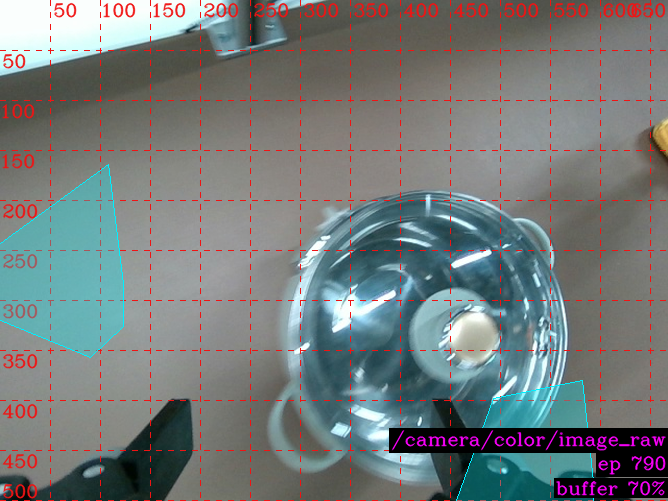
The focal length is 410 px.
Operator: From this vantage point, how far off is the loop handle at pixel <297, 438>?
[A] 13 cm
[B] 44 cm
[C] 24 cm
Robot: [B] 44 cm
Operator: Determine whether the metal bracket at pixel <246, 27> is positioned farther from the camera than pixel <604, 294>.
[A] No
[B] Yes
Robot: [A] No
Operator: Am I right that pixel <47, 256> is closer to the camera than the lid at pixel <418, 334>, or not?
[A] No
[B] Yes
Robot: [A] No
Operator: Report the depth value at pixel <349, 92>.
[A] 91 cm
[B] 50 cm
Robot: [B] 50 cm
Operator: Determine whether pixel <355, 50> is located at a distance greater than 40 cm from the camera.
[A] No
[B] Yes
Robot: [B] Yes
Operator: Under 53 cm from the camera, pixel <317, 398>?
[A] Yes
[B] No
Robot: [A] Yes
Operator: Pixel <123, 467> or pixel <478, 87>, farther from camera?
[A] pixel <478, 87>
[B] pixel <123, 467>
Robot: [A] pixel <478, 87>
